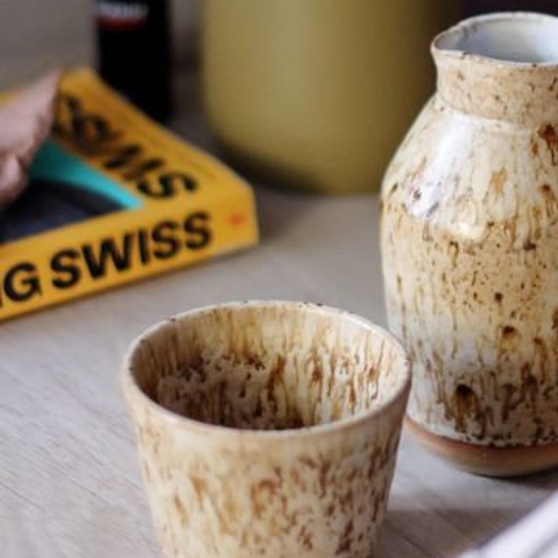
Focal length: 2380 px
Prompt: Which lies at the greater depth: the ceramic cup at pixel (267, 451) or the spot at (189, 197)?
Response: My answer is the spot at (189, 197).

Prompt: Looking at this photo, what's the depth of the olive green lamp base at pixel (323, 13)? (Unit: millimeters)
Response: Depth: 1009 millimeters.

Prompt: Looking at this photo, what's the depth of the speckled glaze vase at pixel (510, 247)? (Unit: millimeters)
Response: 807 millimeters, roughly.

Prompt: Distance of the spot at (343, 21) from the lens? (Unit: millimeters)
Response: 1010 millimeters from the camera.

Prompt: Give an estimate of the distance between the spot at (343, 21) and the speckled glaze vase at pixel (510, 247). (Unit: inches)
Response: Best guess: 9.1 inches.

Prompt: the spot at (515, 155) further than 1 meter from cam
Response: No

